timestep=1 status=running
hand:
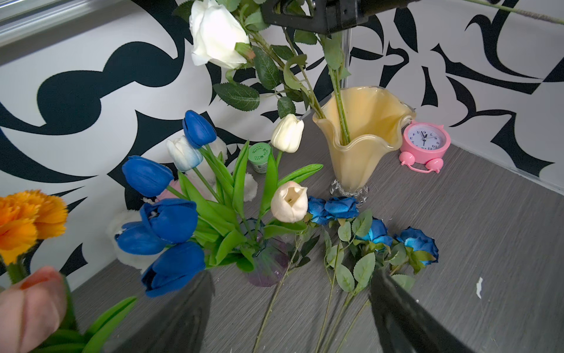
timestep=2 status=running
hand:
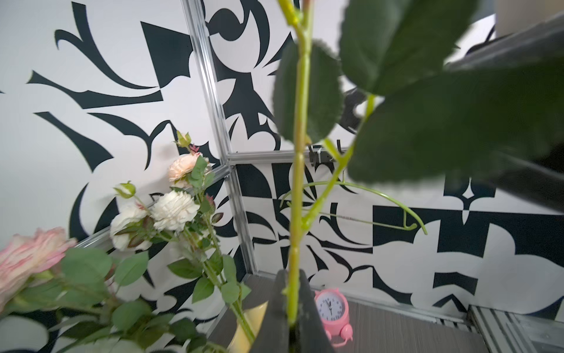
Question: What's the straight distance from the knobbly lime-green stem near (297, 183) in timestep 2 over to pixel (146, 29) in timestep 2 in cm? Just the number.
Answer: 59.8

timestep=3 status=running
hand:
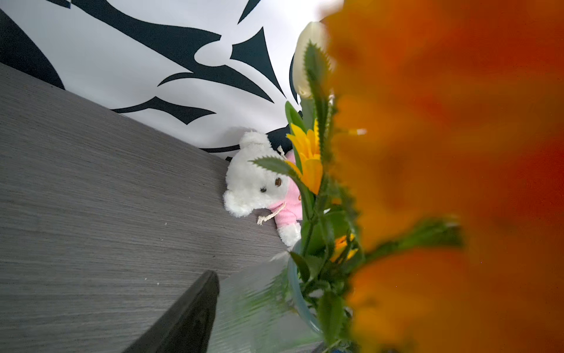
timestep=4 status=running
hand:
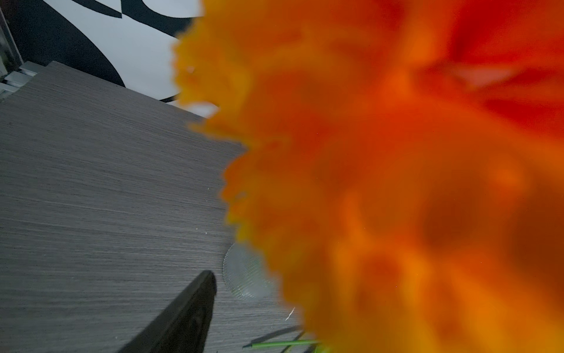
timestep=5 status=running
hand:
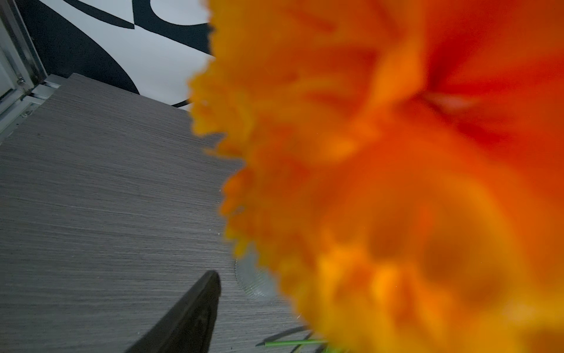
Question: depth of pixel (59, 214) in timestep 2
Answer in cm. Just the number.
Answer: 33.8

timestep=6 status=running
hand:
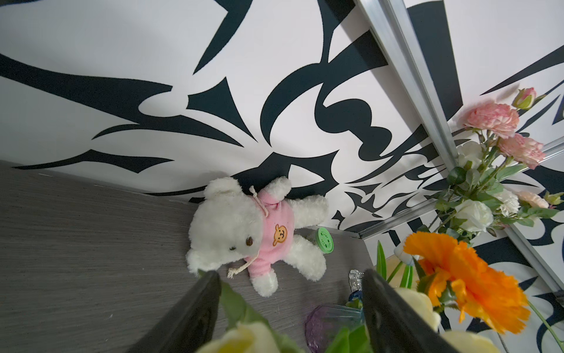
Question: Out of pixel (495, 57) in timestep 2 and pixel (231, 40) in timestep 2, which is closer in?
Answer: pixel (495, 57) in timestep 2

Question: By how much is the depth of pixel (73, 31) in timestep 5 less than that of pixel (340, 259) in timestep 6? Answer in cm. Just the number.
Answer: 35.3

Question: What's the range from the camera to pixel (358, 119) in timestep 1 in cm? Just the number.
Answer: 36.3

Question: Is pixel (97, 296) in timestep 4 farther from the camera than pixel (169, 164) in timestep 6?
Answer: no

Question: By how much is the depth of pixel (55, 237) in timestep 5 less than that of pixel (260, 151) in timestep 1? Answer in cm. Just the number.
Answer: 31.0

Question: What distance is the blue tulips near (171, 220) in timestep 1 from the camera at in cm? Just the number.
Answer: 15.1

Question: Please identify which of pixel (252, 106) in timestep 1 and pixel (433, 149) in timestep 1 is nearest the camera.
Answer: pixel (252, 106) in timestep 1

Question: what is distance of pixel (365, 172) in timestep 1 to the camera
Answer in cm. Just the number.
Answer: 35.5

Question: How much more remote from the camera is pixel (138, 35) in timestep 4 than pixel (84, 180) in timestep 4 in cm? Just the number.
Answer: 5.5

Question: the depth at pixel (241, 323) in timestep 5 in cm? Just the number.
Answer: 26.6

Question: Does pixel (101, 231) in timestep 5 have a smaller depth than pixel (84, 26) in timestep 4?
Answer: yes

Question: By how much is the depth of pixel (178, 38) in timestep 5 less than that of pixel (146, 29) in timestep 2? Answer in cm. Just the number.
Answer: 13.4

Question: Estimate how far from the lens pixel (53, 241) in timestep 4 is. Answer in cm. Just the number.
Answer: 21.9

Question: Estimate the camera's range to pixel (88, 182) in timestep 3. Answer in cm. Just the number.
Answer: 25.1

